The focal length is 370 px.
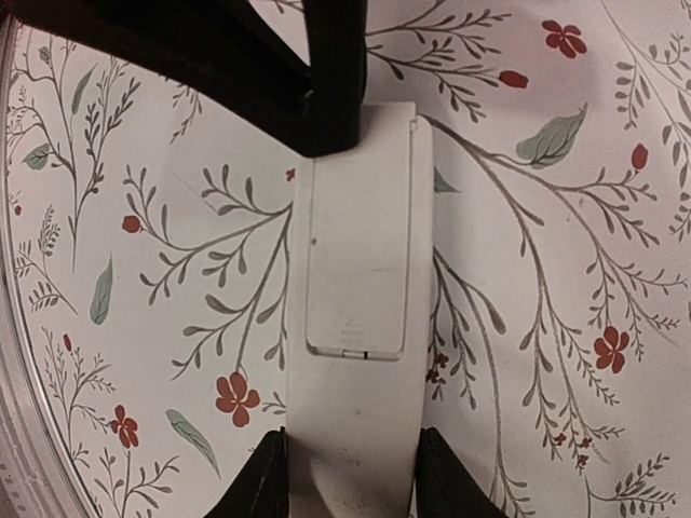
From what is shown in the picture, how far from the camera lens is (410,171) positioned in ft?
0.280

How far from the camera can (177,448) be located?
120mm

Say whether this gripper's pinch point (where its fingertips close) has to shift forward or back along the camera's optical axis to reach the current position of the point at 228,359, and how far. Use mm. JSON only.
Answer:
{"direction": "forward", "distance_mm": 23}

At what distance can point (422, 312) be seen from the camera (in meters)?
0.084

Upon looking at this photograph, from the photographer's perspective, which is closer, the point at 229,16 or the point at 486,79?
the point at 229,16

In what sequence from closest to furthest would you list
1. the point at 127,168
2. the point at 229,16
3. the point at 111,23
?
the point at 111,23, the point at 229,16, the point at 127,168

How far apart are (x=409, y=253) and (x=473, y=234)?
0.028 metres

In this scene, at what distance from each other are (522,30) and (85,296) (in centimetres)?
20.0

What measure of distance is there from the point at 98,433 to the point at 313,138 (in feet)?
0.520

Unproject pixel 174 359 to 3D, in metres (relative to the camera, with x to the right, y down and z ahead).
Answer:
(-0.063, 0.037, 0.121)

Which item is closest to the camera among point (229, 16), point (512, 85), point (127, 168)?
point (229, 16)

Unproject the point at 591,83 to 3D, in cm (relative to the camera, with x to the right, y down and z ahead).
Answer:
(8.1, -5.8, 9.5)

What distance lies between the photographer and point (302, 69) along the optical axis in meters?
0.085

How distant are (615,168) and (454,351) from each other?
77mm

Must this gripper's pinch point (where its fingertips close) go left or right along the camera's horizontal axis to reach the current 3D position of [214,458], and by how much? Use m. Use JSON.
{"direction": "left", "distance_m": 0.050}

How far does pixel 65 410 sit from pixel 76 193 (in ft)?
0.350

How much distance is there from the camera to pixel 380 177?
86 millimetres

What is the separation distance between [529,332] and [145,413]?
142 millimetres

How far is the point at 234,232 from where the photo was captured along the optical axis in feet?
0.385

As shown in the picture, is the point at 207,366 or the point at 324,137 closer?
the point at 324,137

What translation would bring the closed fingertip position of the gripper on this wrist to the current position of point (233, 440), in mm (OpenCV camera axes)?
(-41, 12, 21)

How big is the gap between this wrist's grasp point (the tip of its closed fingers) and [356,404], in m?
0.019

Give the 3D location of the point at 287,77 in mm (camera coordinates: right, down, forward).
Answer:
(-15, -44, 83)

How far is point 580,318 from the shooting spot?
9.4 centimetres

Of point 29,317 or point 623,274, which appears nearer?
point 623,274

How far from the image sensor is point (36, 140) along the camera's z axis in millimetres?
149

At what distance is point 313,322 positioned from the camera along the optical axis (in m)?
0.089
